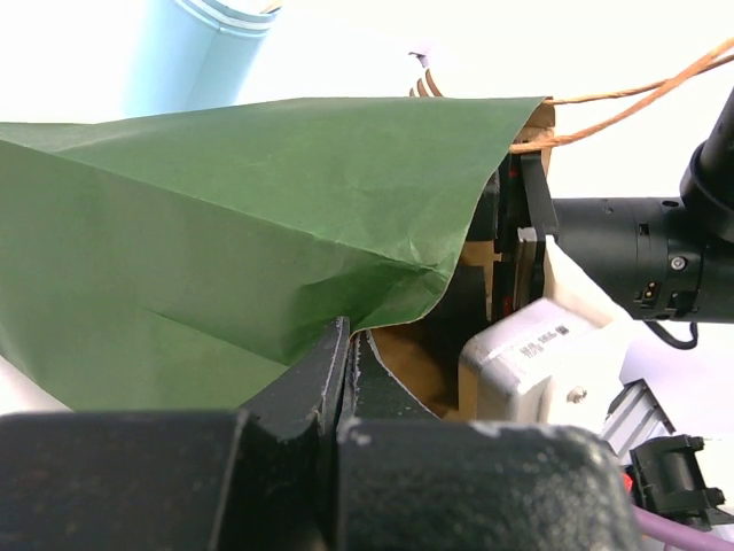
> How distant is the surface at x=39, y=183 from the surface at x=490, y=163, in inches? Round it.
Straight line: 7 inches.
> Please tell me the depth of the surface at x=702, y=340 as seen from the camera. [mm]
Around 678 millimetres.
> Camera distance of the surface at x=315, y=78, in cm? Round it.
Roughly 63 centimetres from the viewpoint.
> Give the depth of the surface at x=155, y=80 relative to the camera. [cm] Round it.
38 centimetres or so.
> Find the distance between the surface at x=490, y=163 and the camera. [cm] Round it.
Its depth is about 15 centimetres.
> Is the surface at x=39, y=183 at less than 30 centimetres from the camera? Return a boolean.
True
